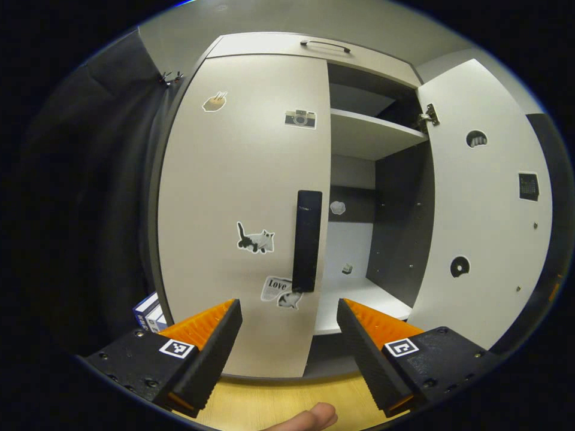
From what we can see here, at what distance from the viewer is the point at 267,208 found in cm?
25.2

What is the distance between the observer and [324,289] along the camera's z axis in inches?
19.77

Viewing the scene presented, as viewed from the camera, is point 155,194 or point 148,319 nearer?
point 155,194

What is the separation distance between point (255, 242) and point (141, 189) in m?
0.70

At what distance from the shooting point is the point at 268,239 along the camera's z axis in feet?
0.83

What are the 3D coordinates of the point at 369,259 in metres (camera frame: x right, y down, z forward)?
(0.273, 0.166, 0.584)

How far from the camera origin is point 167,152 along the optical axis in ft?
0.75

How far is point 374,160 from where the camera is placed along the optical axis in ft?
1.79

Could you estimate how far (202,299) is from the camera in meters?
0.25

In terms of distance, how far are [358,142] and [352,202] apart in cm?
21.8

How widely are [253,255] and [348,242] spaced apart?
1.344 feet

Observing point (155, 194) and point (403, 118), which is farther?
point (403, 118)

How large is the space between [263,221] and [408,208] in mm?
349

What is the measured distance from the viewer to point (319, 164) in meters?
0.26

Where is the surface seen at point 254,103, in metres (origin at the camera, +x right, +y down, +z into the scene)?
(-0.051, -0.194, 0.242)

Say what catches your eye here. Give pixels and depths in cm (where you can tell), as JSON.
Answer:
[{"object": "hinge", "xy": [429, 115], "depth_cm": 26.1}, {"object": "glossy dark handle", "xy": [307, 239], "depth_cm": 22.5}, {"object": "floor", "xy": [277, 404]}]

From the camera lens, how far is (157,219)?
233mm

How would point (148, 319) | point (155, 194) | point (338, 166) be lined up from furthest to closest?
point (338, 166), point (148, 319), point (155, 194)
